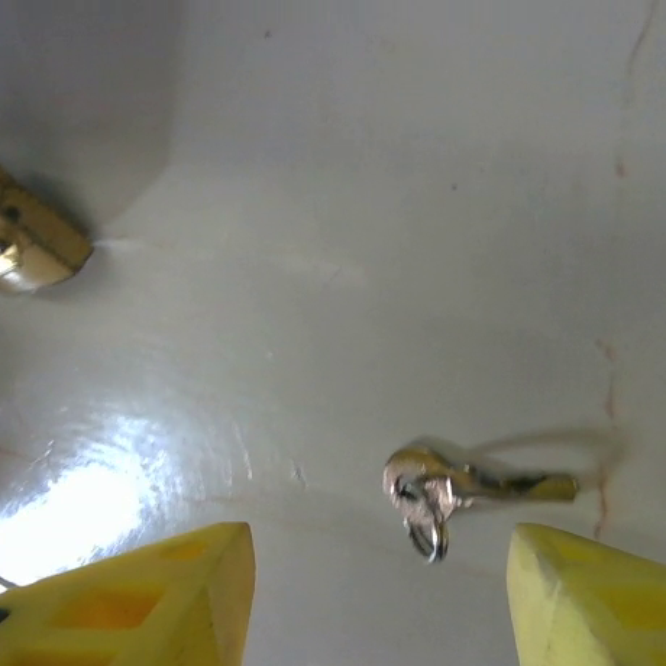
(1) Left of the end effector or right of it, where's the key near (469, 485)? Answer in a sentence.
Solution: It's right for the key near (469, 485).
